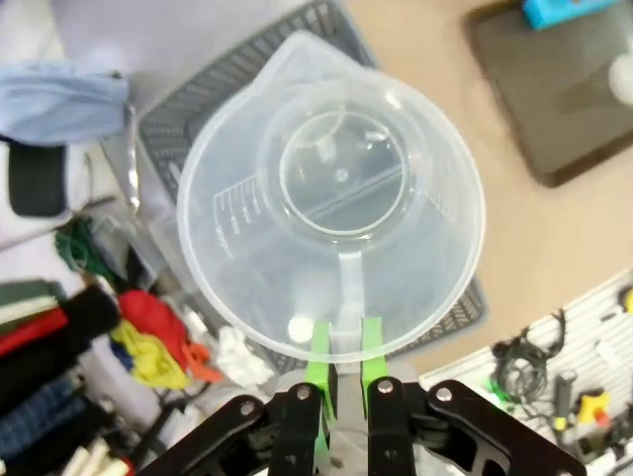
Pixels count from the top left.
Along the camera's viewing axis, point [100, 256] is 1.53 m out.
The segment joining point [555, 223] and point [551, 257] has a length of 0.06 m.
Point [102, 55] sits 1.44 m from the camera.
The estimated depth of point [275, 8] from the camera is 1.30 m.
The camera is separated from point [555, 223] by 0.50 m.
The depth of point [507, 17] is 0.43 m.
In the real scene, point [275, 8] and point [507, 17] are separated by 1.16 m, point to point.
